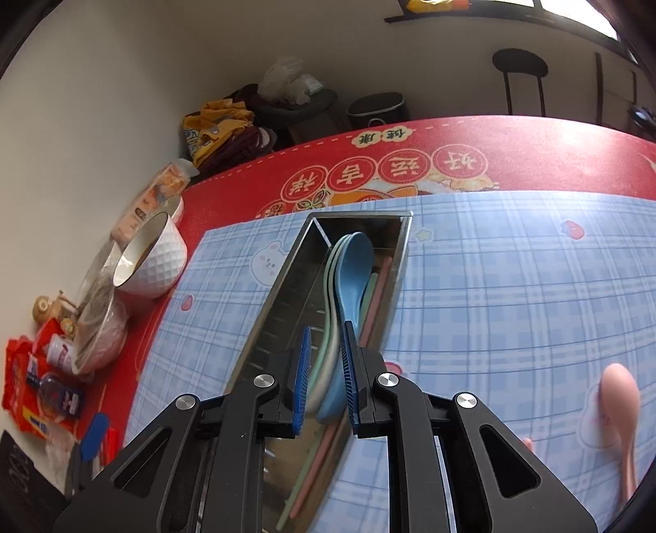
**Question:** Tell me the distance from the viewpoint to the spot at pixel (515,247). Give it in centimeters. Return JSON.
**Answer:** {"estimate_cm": 17.1}

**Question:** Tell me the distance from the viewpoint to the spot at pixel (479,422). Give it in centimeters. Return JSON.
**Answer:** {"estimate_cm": 5.5}

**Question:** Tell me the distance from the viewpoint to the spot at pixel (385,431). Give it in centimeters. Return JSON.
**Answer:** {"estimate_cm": 6.7}

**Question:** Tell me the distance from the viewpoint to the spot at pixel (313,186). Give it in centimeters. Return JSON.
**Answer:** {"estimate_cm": 33.8}

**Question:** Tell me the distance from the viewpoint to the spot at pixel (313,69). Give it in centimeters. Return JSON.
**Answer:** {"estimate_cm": 82.3}

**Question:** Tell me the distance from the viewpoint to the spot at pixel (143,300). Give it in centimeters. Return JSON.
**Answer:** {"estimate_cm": 37.2}

